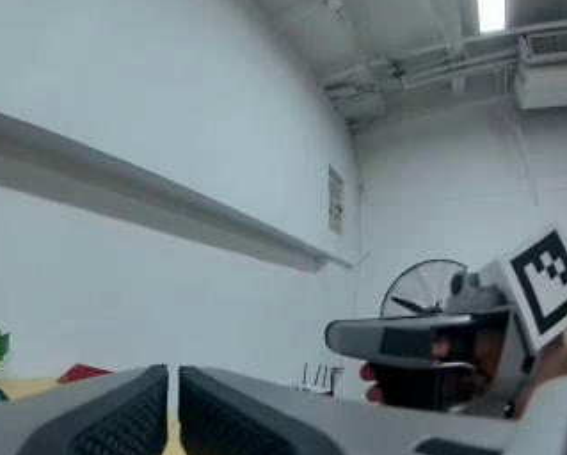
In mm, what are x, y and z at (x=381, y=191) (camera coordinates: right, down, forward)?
(1135, -412, 3260)

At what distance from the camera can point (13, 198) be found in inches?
20.09

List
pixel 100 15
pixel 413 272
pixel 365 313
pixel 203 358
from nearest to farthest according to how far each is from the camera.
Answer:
pixel 100 15
pixel 203 358
pixel 413 272
pixel 365 313

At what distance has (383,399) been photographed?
0.201 meters

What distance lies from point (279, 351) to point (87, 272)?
1.519m

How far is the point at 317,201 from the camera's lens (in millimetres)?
2167

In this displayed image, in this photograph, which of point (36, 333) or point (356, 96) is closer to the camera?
point (36, 333)

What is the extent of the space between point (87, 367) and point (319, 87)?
114.13 inches

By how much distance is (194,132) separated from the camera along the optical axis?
40.58 inches

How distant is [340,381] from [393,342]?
3061 mm

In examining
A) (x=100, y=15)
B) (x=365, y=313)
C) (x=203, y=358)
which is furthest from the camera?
(x=365, y=313)

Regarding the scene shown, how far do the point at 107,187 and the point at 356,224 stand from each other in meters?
2.753

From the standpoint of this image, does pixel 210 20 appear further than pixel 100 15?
Yes

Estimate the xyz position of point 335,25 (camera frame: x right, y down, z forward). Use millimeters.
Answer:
(537, -1620, 2034)

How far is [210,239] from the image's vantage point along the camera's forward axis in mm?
1297

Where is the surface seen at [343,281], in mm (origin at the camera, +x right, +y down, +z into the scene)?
(651, 563, 2971)

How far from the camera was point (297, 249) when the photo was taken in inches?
85.24

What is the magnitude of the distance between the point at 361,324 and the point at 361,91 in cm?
309.3

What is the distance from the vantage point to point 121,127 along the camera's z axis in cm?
72.2

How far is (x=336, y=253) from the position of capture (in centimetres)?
250.5

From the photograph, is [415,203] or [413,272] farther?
[415,203]

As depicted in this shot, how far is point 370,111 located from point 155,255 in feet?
10.167

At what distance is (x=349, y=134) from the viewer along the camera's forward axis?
339.4cm
